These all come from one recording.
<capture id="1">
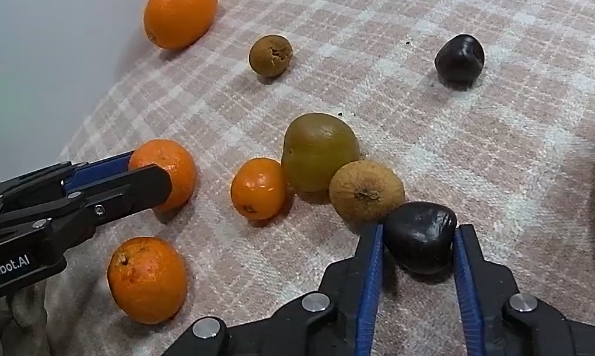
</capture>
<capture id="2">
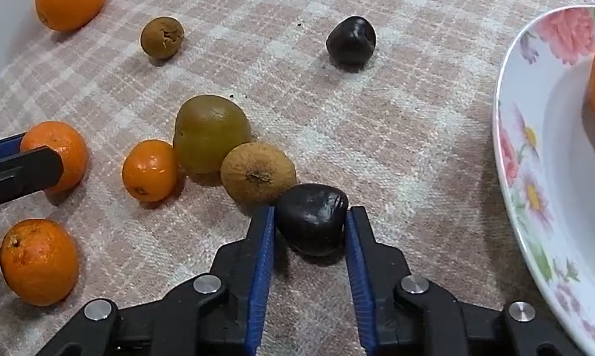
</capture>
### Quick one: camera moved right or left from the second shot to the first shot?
left

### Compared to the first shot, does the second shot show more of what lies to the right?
yes

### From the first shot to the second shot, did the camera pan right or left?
right

